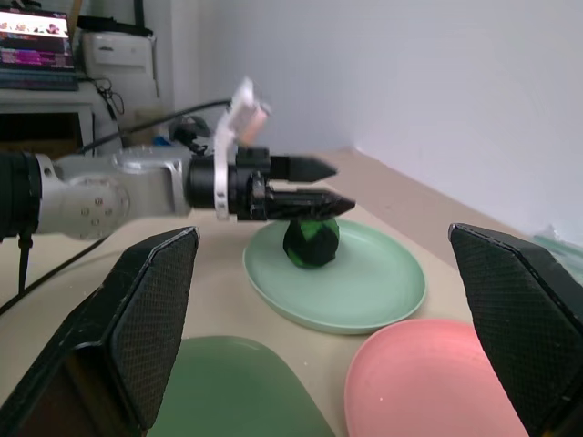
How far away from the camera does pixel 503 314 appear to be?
0.076 metres

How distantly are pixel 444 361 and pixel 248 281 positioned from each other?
196 millimetres

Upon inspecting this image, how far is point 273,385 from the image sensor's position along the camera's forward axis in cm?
26.9

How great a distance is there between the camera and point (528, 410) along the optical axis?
0.069 meters

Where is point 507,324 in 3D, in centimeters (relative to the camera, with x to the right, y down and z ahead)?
(4.7, 2.3, 7.5)

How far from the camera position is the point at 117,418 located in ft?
0.207

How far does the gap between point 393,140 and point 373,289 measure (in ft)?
1.369

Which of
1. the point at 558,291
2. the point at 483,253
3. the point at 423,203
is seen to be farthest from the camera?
the point at 423,203

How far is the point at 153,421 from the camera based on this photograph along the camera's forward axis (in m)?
0.069

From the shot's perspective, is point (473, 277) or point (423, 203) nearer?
point (473, 277)

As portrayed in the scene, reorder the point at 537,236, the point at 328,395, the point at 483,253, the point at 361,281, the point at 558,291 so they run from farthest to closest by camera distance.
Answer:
the point at 537,236 > the point at 361,281 > the point at 328,395 > the point at 483,253 > the point at 558,291

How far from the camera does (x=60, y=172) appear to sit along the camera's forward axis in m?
0.265

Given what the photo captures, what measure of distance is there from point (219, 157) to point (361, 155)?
0.524 meters

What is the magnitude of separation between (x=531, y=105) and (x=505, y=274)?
0.537m

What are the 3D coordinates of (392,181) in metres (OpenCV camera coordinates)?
(0.199, -0.069, 0.680)

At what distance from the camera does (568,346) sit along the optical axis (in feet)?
0.196

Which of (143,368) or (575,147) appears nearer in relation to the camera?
(143,368)

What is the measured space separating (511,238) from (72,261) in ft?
1.306

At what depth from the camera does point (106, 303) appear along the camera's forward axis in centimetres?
6.3

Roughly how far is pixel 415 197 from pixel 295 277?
335 mm

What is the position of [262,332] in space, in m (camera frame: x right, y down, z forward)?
(-0.021, 0.101, 0.317)

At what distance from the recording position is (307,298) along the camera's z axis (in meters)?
0.356
